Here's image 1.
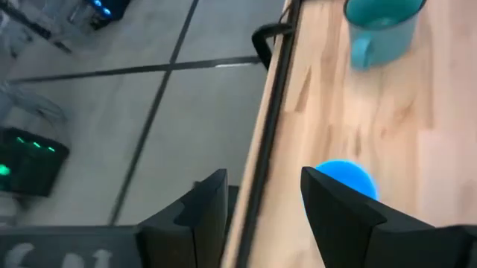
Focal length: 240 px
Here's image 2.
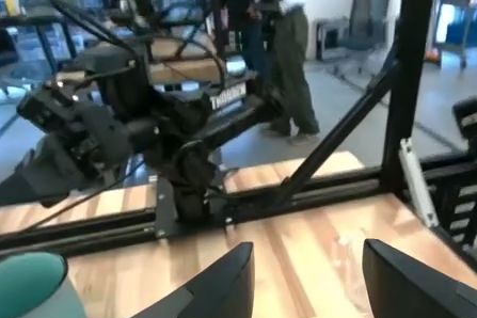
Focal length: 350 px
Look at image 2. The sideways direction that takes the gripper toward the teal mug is left.
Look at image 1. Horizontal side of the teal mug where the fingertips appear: left
